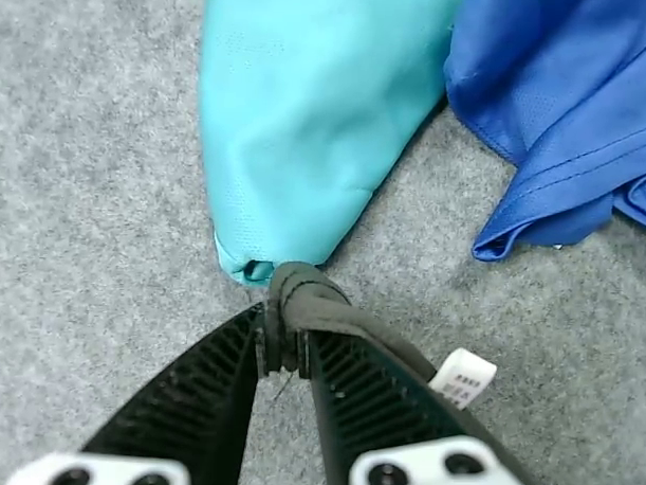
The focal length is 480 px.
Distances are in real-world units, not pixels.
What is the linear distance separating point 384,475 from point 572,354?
144 millimetres

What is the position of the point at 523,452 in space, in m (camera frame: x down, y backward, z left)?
(0.080, -0.189, -0.077)

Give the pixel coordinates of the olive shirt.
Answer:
(308,295)

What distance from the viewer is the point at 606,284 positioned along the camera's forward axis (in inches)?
7.52

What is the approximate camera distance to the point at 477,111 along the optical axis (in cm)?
18.5

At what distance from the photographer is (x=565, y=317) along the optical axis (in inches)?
7.50

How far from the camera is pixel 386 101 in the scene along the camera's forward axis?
171 mm

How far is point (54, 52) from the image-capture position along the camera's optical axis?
194mm

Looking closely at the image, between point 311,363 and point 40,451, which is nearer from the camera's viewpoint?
point 311,363

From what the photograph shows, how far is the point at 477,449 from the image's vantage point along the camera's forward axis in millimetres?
78

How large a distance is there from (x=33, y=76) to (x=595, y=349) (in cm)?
24.9

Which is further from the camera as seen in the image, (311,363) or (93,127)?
(93,127)

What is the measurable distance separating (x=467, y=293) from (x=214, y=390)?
124mm

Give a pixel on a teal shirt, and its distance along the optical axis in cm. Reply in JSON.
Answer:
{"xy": [308, 127], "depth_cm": 16.2}

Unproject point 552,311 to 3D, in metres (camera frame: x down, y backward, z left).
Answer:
(0.027, -0.191, -0.088)

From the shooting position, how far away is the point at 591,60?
7.00 inches

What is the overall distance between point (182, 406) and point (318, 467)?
118mm

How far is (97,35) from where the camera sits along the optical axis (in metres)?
0.194
